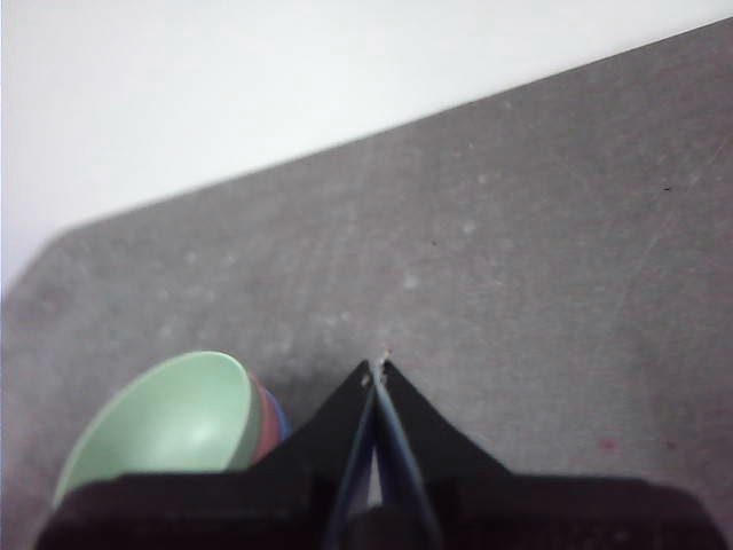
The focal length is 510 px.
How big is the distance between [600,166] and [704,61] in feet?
0.676

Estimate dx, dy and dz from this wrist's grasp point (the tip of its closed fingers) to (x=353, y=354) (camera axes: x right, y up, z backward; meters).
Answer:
(-0.021, -0.052, -0.358)

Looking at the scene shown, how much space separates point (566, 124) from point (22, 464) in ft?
2.377

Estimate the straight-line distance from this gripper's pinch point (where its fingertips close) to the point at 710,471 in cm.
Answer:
28.8

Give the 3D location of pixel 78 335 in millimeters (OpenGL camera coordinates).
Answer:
(-405, -84, -708)

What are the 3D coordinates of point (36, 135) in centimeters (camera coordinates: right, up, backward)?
(-56.0, 22.7, -85.3)

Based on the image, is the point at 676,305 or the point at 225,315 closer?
the point at 676,305

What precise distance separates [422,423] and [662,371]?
336 mm

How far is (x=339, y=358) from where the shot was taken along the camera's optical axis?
1.627 feet

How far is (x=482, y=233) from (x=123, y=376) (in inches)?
17.43

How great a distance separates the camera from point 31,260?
958 millimetres

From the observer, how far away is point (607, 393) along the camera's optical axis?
37.2 cm

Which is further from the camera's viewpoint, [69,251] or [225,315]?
[69,251]

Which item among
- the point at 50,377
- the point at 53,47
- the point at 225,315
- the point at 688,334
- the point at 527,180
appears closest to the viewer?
the point at 688,334

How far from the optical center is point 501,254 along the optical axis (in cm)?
50.6

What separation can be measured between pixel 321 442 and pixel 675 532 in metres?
0.053

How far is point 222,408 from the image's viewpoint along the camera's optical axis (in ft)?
1.477

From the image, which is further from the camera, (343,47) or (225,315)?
(343,47)

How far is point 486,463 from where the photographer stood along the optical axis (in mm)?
84

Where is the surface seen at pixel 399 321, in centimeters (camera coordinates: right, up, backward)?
(2.3, -4.6, -49.9)

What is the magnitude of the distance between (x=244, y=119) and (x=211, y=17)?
15.0 centimetres

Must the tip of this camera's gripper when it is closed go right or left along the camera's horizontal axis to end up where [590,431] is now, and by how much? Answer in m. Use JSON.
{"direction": "right", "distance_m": 0.148}

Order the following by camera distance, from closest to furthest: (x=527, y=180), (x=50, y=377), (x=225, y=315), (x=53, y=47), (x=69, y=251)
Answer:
1. (x=527, y=180)
2. (x=225, y=315)
3. (x=50, y=377)
4. (x=53, y=47)
5. (x=69, y=251)

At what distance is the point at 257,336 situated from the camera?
1.852ft

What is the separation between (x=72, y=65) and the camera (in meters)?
0.761

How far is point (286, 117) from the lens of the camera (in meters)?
0.795

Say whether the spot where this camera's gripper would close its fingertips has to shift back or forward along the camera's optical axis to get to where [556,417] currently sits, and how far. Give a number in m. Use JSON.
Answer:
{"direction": "forward", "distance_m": 0.240}
